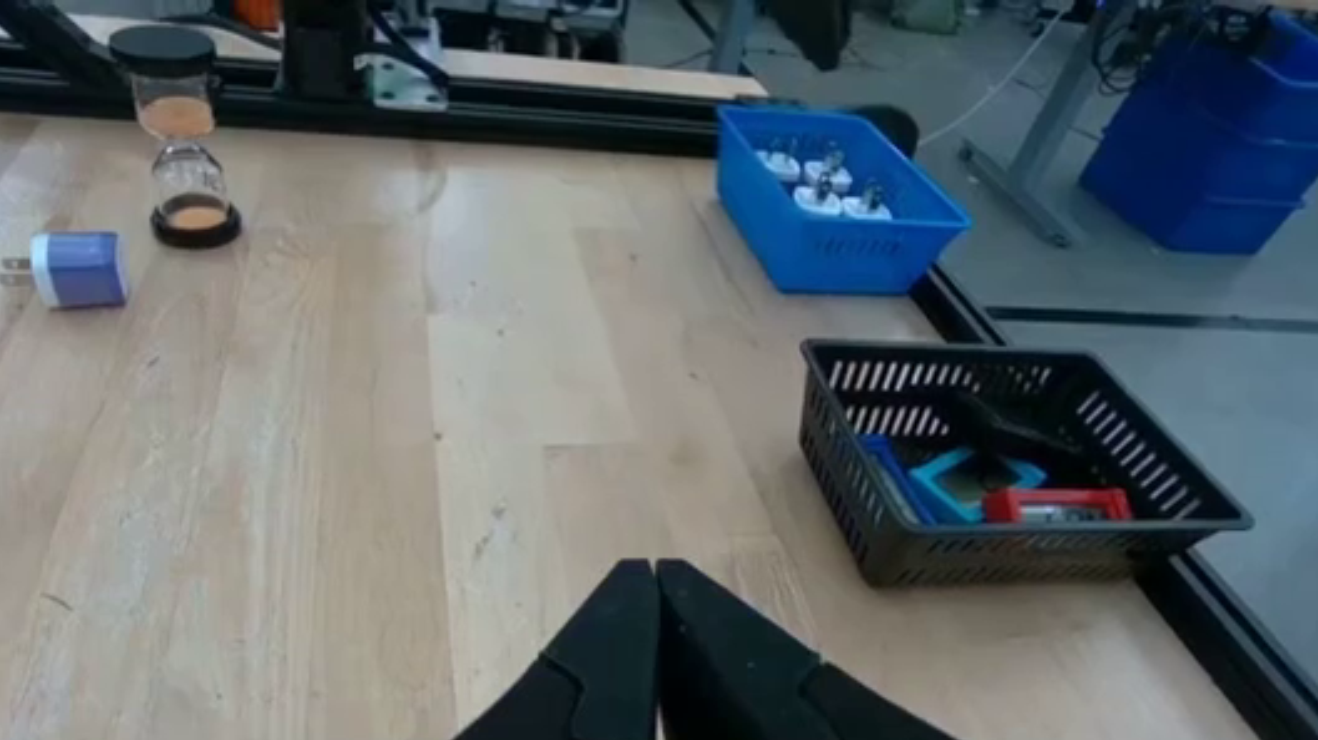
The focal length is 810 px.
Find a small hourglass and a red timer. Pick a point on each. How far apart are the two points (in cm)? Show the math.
Small hourglass: at (160, 51), depth ≈ 37.3 cm
Red timer: at (1012, 502), depth ≈ 33.7 cm
Offset across the image ≈ 43.0 cm
Depth offset = 37.3 − 33.7 = 3.6 cm
Distance = √(offset across the image² + depth offset²) = √(43.0² + 3.6²) = 43.2 cm
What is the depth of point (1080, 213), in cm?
275.2
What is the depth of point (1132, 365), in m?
2.09
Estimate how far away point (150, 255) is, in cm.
42.5
